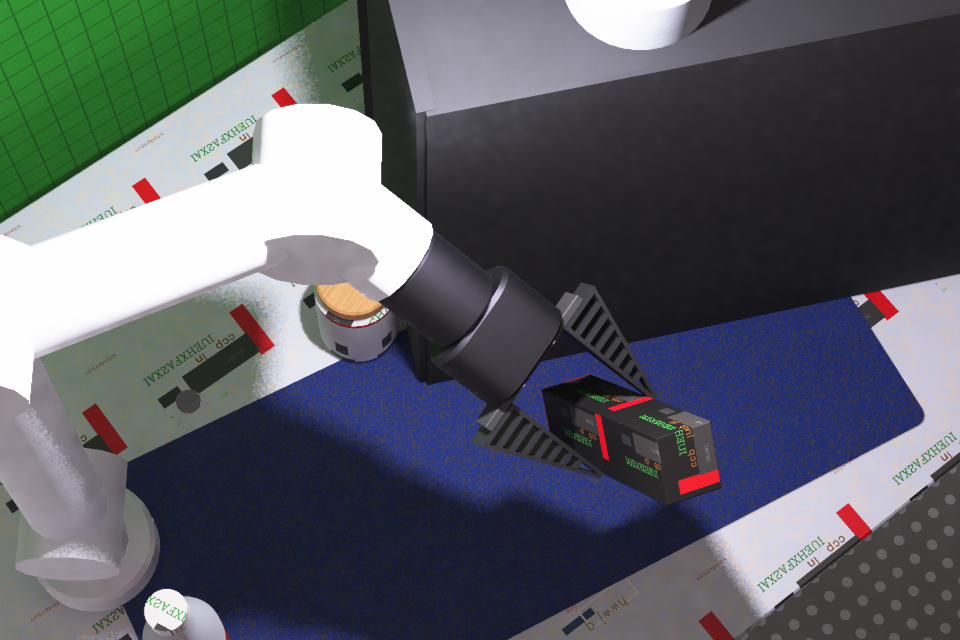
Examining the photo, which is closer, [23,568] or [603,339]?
[603,339]

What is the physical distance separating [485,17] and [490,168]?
0.361 feet

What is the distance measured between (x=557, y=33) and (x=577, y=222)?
8.53 inches

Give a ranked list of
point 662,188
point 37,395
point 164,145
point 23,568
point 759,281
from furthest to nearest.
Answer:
1. point 164,145
2. point 759,281
3. point 23,568
4. point 662,188
5. point 37,395

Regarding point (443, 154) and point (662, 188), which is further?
point (662, 188)

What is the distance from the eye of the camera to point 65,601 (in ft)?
4.835

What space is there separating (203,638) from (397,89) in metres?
0.435

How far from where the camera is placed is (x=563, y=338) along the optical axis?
60.88 inches

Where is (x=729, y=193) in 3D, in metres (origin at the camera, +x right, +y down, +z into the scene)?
(0.184, -0.093, 1.331)

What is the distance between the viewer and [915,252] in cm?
154.9

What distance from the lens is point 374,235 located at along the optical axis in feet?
3.582

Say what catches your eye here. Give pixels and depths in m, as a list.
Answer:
- coin (188, 401): 1.568 m

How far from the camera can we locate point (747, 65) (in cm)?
114.2

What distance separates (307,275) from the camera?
111.9cm

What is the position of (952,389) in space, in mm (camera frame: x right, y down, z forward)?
(416, 61, 1593)

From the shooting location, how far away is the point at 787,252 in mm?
1476

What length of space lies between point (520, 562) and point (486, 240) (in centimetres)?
34.1

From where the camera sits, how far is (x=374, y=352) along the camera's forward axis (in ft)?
5.139
